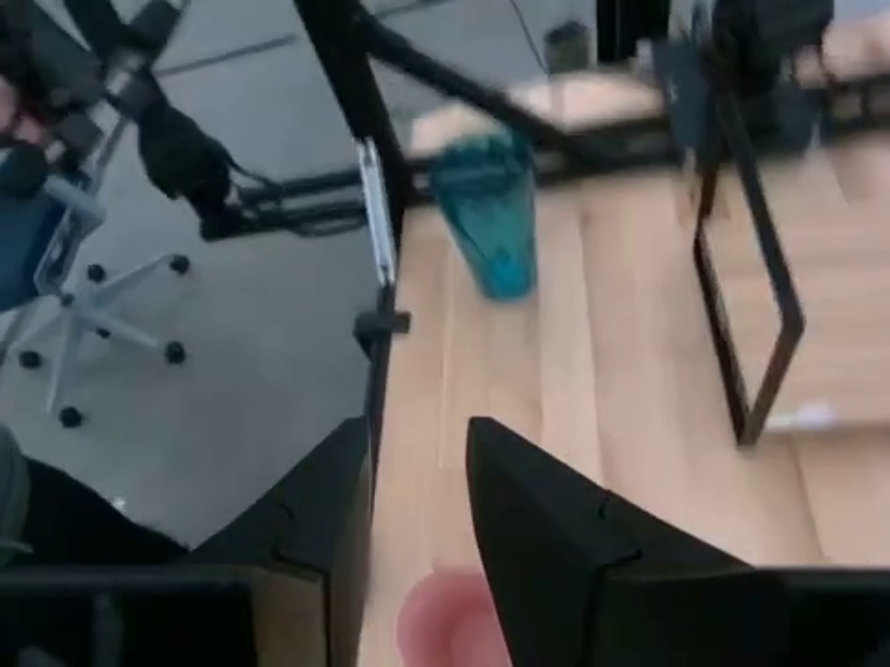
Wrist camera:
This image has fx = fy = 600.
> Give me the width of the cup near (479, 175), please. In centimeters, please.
7.6 cm.
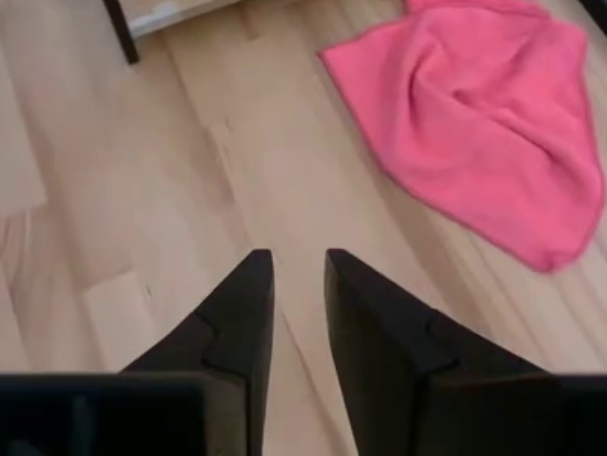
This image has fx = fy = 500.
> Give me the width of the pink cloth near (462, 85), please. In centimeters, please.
23.3 cm.
